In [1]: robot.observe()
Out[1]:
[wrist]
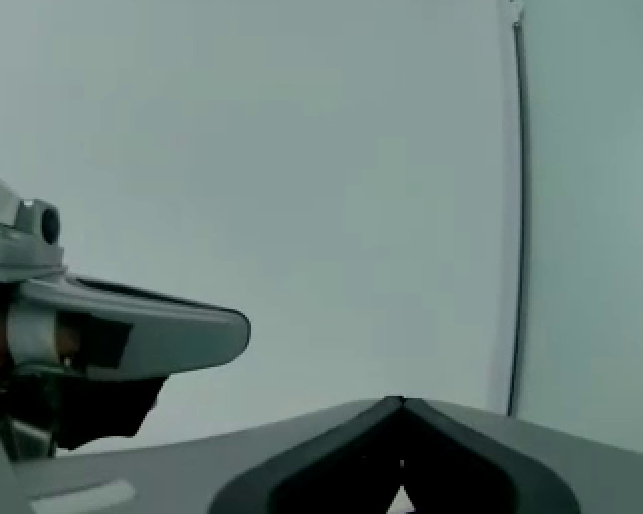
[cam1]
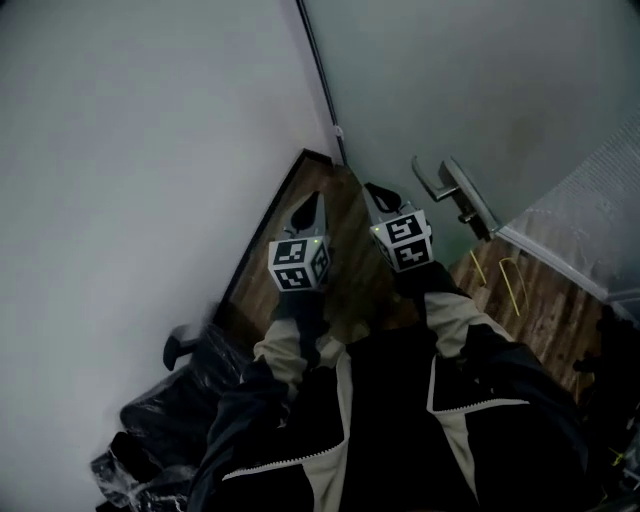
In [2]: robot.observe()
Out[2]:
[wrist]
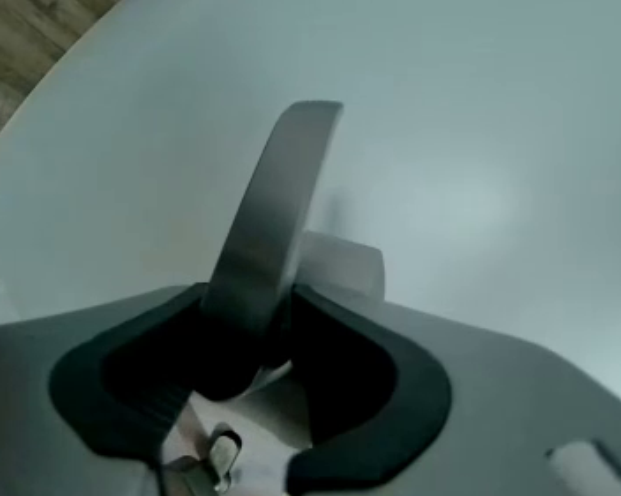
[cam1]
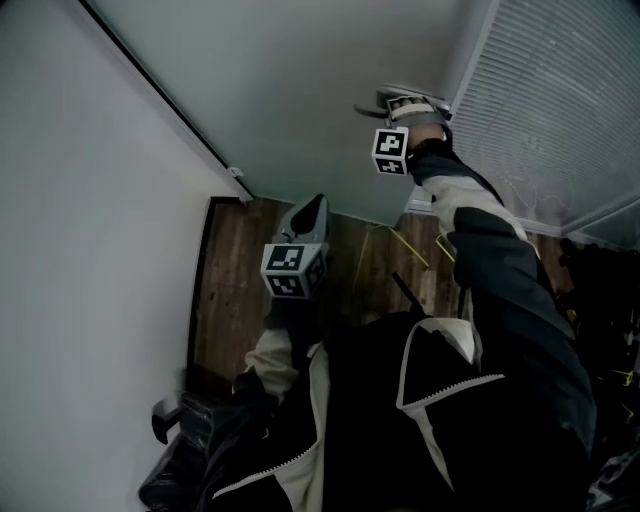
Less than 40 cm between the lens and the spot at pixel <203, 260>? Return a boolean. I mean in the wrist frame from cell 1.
false

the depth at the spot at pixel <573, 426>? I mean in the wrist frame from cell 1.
~43.1 cm

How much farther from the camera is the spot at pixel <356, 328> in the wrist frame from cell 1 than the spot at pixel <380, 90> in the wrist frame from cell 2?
46.6 cm

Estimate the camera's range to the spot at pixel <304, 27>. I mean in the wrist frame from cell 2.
~27.2 cm

